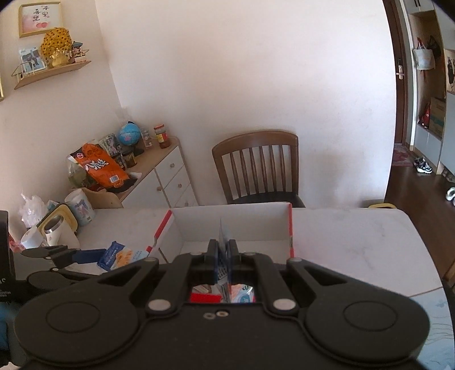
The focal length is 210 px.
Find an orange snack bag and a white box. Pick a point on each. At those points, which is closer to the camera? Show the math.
Orange snack bag: at (92, 157), depth ≈ 67.3 cm
White box: at (261, 228), depth ≈ 46.1 cm
Compare the depths: 46.1 < 67.3
Closer to the camera: white box
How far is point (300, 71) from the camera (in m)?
0.845
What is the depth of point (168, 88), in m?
1.051
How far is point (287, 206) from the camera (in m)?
0.413
